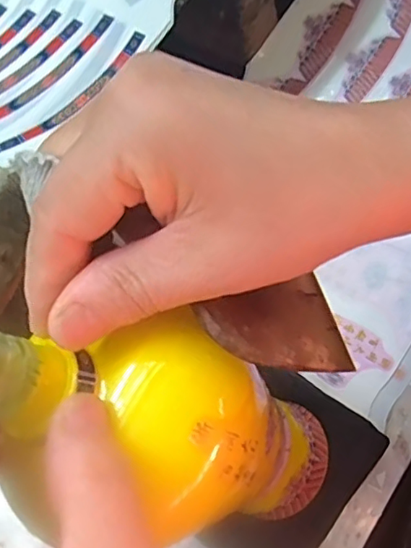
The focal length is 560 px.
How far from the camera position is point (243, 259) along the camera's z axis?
0.561 ft

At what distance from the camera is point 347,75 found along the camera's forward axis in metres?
0.494

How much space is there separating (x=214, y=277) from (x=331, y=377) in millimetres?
246

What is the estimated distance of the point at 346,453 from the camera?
33.5 centimetres

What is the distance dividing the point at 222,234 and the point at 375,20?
16.77 inches

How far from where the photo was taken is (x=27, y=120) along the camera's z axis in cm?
35.5

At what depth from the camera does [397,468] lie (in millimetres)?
370

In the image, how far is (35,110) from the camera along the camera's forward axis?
14.09 inches

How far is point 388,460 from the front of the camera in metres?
0.375

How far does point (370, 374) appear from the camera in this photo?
39.6 cm

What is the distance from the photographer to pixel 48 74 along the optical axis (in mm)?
369

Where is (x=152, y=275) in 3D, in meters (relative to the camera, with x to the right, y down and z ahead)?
(-0.014, 0.002, 0.179)

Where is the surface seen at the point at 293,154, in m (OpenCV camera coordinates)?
(0.026, -0.033, 0.161)

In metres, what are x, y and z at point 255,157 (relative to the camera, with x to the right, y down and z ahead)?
(0.015, -0.031, 0.159)
